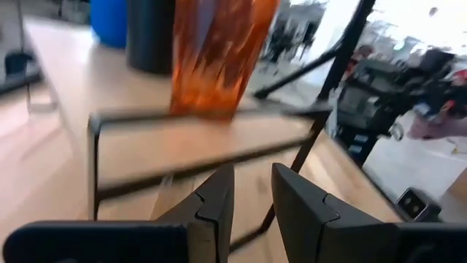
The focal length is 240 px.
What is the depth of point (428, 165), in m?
3.22
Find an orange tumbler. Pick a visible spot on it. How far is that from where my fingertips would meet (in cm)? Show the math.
Where the fingertips would meet: pixel (256, 174), depth ≈ 11.0 cm
Orange tumbler: pixel (221, 26), depth ≈ 16.3 cm
Forward = object depth - fingertip depth = 16.3 - 11.0 = 5.3 cm
Right of the fingertips ≈ -1.9 cm
Down from the fingertips ≈ -9.3 cm
Straight-line distance = √(forward² + right² + down²) = √(5.3² + (-1.9)² + (-9.3)²) = 10.9 cm
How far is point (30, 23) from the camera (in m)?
0.34
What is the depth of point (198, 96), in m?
0.19
